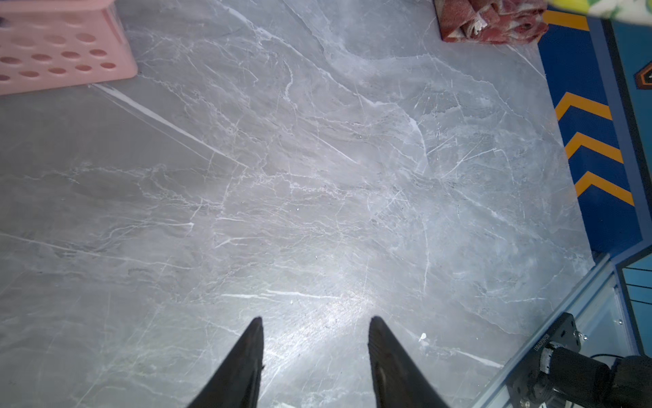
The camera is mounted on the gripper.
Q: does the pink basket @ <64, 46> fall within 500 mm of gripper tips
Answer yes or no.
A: yes
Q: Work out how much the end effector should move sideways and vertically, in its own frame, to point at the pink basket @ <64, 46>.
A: left by 157 mm / up by 104 mm
